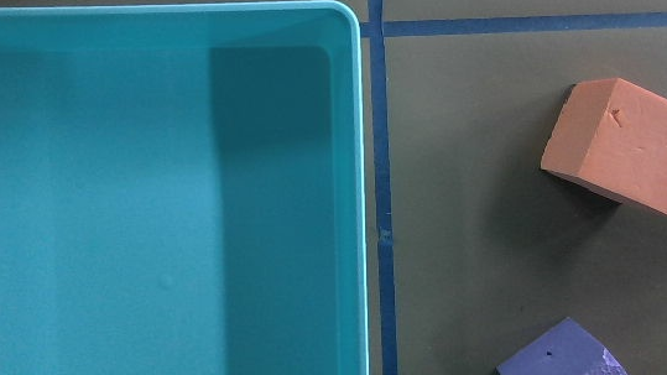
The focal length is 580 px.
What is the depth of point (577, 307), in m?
0.383
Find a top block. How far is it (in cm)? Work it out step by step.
Location: (626, 144)
Opposite edges: (606, 195), (650, 92)
Span in pixels = sqrt((650 - 606)^2 + (195 - 92)^2) = 112 px
Actual span: about 6.4 cm
Depth = focal length * actual span / span in pixels = 580 * 6.4 / 112 = 33.1 cm
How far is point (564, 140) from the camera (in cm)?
35.7
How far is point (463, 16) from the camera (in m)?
0.379
